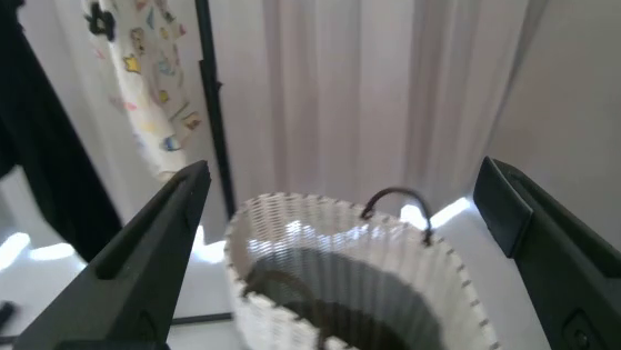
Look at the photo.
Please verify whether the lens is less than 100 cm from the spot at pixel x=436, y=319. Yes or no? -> Yes.
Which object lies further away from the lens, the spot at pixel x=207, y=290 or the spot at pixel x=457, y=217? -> The spot at pixel x=457, y=217.
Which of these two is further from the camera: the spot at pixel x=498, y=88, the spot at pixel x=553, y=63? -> The spot at pixel x=498, y=88.
